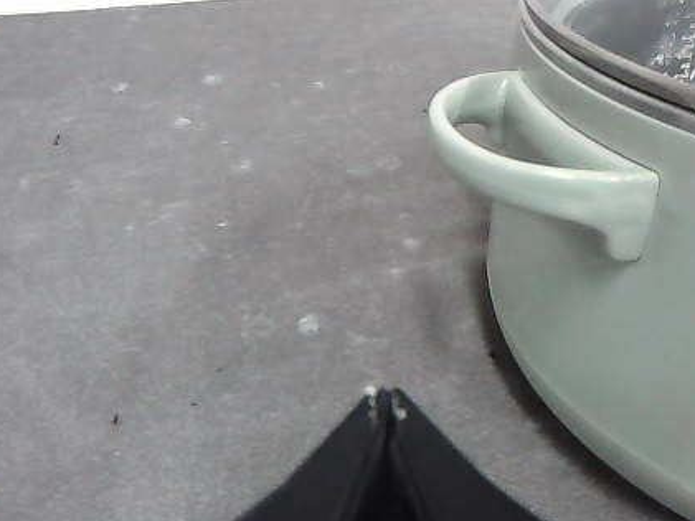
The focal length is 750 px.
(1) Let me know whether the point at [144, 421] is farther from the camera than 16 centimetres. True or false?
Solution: True.
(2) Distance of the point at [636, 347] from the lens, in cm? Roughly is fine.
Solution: 20
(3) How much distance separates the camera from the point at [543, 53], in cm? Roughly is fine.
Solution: 21
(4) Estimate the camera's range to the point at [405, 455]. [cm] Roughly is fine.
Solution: 10
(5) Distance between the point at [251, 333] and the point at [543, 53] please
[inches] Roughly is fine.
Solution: 7
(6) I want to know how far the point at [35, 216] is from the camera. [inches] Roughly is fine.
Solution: 16
